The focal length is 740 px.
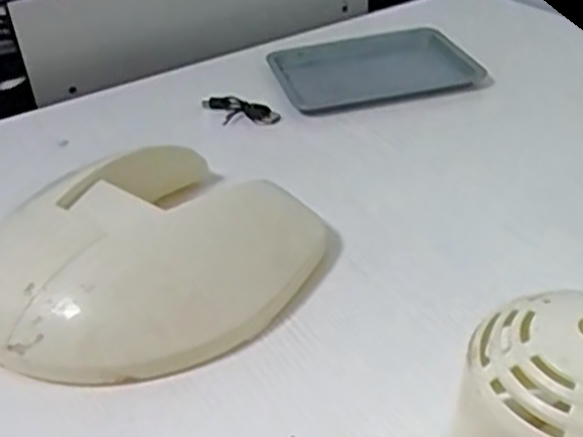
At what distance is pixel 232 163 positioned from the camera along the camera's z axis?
21.57 inches

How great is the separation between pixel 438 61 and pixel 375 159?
0.531 ft

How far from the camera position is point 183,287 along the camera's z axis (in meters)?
0.376

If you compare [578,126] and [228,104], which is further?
[228,104]

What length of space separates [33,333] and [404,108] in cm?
35.7

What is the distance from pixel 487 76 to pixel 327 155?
0.171 meters

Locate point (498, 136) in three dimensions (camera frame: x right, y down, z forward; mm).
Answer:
(154, -61, 550)

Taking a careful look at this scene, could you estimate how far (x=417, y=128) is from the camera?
57.3 centimetres

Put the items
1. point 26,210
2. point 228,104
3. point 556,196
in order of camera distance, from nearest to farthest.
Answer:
point 26,210 → point 556,196 → point 228,104

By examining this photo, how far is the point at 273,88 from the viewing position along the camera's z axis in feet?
2.043

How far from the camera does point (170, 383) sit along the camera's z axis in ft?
1.227

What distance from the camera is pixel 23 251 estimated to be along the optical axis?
38.9cm

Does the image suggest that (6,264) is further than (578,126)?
No

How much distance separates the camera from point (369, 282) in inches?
16.73

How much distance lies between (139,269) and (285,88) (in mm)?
297

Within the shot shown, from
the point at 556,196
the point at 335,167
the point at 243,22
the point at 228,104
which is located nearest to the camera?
the point at 556,196

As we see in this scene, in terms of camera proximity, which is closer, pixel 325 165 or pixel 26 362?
pixel 26 362

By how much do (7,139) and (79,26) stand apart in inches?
4.90

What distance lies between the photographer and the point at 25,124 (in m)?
0.666

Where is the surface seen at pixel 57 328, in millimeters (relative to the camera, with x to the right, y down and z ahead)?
(-119, 56, 370)

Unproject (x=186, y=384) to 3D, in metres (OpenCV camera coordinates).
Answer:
(-0.054, 0.085, 0.375)

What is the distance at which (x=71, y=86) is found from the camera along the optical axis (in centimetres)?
70.8
